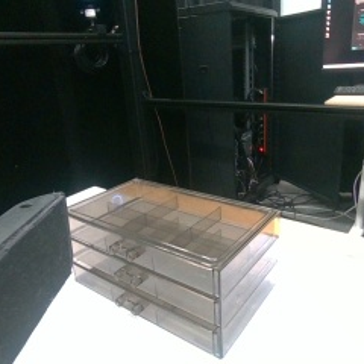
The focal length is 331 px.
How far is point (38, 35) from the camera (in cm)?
114.8
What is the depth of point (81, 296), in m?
0.411
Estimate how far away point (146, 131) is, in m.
1.646
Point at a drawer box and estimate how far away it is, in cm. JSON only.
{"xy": [170, 254], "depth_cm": 30.8}
